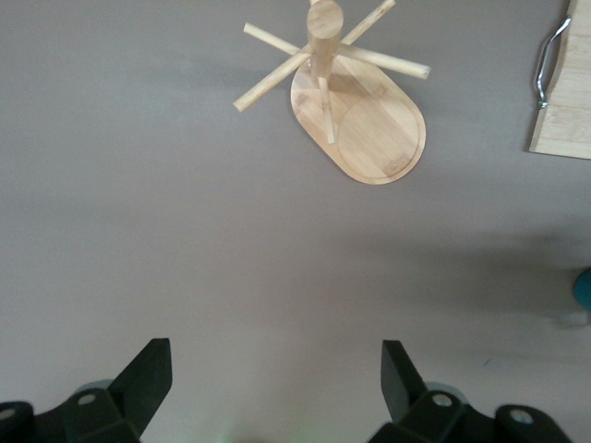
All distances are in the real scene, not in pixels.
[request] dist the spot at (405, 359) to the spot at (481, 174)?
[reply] 48.7 cm
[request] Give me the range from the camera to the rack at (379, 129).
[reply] 51.8 cm
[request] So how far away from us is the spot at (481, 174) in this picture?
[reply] 53.8 cm
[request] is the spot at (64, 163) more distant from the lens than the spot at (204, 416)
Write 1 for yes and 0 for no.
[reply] 0
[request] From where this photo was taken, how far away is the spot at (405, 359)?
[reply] 13.2 cm
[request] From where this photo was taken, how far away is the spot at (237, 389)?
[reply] 65.0 cm
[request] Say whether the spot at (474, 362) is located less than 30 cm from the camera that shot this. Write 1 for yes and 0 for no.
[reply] 0
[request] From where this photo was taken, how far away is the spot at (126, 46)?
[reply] 51.1 cm
